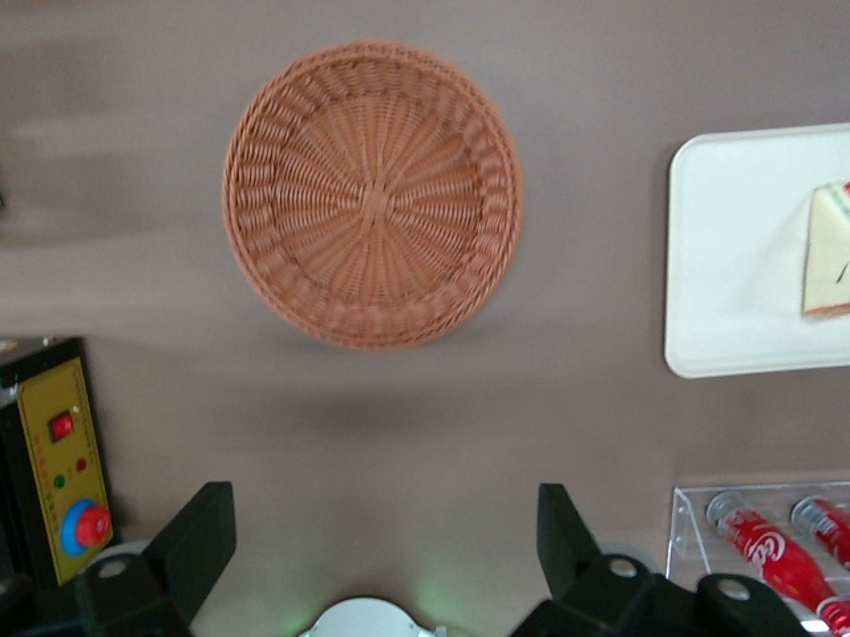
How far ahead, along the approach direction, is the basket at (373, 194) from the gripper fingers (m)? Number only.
0.401

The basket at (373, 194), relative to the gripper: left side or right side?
left

